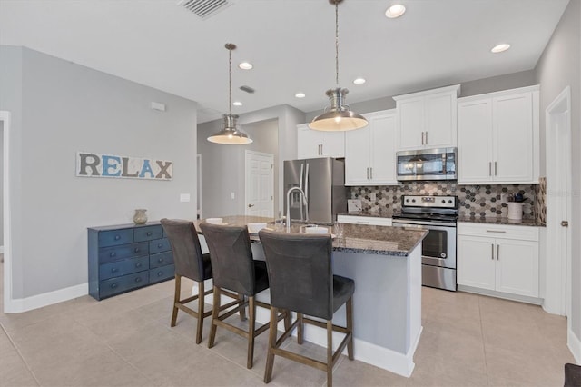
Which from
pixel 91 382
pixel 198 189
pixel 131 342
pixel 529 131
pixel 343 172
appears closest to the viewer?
pixel 91 382

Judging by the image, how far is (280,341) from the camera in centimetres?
183

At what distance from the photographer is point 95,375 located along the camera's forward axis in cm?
187

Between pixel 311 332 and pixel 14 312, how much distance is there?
311 cm

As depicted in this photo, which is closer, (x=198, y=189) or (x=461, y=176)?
(x=461, y=176)

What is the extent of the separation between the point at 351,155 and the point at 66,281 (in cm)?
418

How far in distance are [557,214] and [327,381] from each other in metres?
2.82

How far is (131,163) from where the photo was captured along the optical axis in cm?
375

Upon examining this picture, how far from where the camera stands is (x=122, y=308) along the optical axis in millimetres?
2941

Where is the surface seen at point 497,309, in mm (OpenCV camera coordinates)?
(2209, 1238, 2895)

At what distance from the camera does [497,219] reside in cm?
339

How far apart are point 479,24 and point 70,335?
15.2 feet

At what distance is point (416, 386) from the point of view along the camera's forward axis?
1.75 metres

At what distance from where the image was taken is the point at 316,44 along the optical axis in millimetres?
2811

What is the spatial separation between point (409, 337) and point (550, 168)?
2344mm

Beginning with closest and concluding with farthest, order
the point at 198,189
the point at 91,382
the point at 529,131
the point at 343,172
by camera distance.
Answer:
the point at 91,382 → the point at 529,131 → the point at 343,172 → the point at 198,189

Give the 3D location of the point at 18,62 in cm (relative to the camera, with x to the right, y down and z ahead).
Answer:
(-287, -139, 286)

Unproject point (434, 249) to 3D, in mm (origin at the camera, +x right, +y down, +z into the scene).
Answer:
(1842, 715, 3465)

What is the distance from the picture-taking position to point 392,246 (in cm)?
168

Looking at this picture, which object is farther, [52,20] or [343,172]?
[343,172]

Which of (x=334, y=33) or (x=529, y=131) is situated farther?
(x=529, y=131)

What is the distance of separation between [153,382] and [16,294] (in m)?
2.26

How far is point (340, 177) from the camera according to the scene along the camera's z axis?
4469 millimetres
